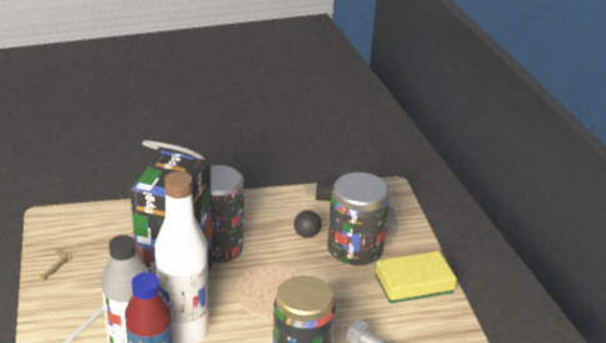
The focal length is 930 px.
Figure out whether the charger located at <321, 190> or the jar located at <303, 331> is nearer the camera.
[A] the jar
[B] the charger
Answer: A
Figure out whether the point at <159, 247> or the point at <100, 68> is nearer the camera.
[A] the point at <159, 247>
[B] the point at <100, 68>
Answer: A
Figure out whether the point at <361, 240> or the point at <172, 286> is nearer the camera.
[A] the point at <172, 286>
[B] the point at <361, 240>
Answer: A
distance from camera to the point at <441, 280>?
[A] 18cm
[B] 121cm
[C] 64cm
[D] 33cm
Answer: B
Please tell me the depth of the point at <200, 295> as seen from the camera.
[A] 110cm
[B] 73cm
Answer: A
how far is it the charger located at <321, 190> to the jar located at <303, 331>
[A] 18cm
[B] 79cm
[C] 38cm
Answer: C
